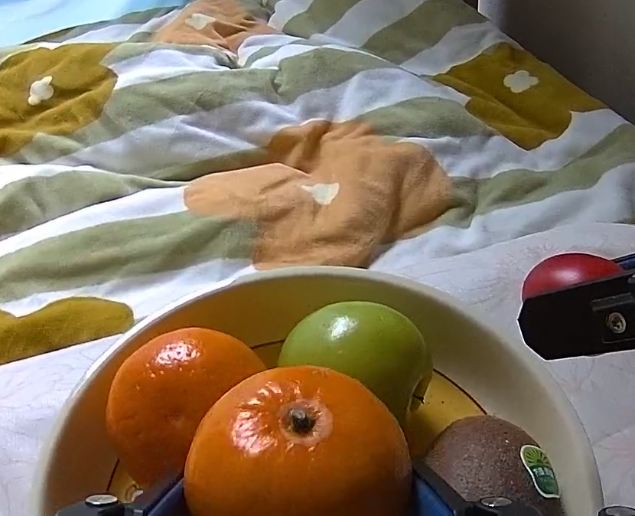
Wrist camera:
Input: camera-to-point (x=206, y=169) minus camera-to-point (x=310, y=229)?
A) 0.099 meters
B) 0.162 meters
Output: A
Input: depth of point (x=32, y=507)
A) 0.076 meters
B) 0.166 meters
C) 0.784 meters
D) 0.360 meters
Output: B
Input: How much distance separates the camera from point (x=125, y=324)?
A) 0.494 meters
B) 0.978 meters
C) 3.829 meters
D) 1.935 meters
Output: A
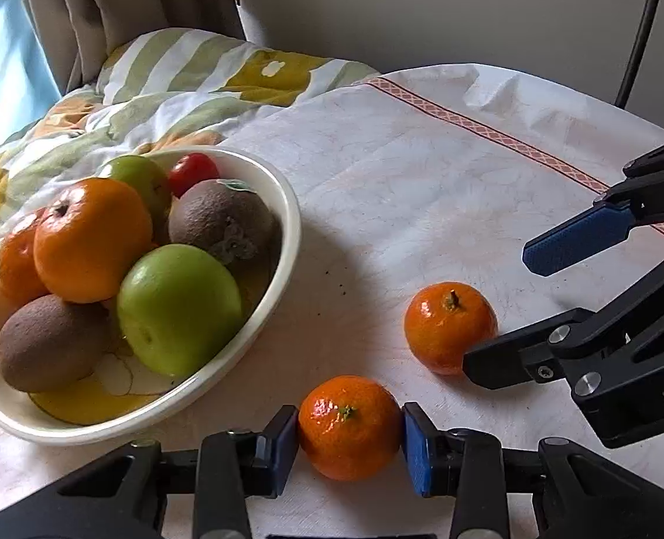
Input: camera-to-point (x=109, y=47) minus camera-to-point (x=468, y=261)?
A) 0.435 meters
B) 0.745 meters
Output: B
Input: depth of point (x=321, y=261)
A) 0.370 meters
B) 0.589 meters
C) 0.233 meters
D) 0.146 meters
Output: C
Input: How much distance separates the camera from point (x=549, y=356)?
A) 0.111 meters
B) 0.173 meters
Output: A
